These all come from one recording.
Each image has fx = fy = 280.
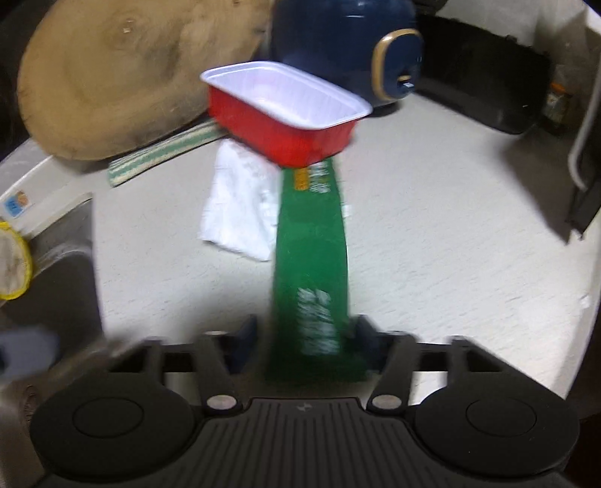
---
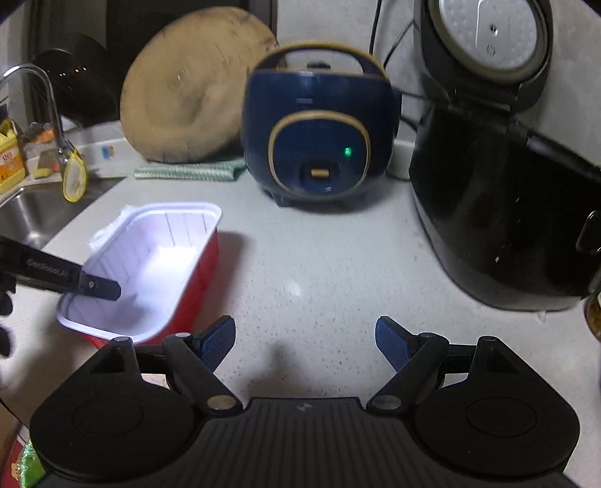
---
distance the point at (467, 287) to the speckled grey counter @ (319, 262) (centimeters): 16
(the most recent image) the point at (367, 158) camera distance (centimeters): 31
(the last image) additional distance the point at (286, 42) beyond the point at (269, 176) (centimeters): 8
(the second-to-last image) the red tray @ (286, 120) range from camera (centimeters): 21
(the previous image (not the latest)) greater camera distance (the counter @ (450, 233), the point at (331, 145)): point at (331, 145)
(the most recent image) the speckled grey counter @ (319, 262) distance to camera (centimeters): 30
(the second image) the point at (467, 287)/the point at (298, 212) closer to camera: point at (467, 287)
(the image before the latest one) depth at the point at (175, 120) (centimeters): 32
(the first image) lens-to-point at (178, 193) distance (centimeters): 27
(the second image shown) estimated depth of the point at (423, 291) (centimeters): 26
